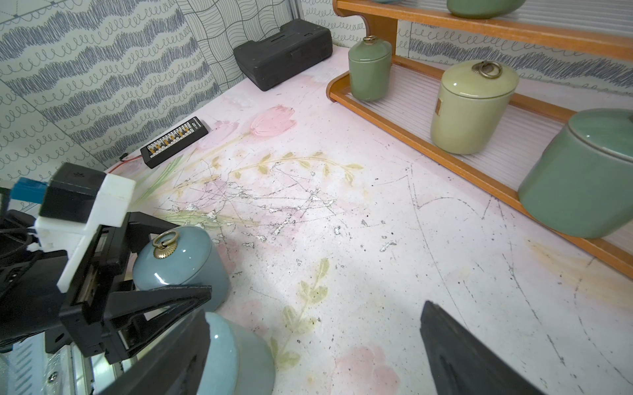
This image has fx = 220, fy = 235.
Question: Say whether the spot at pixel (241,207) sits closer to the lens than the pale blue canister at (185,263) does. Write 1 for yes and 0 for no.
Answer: 0

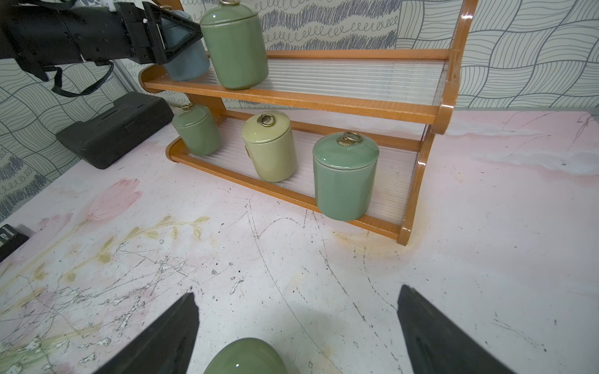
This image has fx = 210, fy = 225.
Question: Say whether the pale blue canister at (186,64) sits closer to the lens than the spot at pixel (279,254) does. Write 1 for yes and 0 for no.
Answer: 0

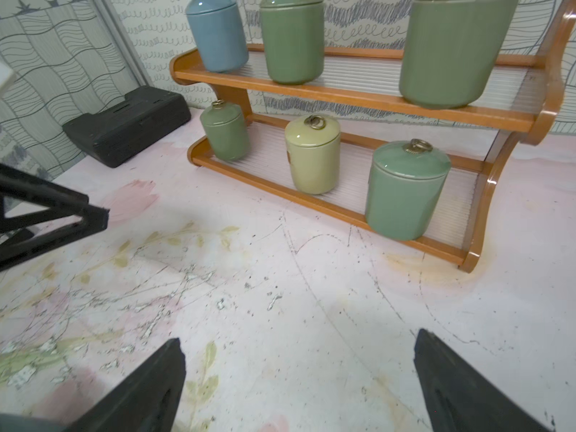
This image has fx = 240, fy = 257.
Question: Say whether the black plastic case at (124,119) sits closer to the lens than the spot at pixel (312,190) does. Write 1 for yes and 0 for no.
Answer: 0

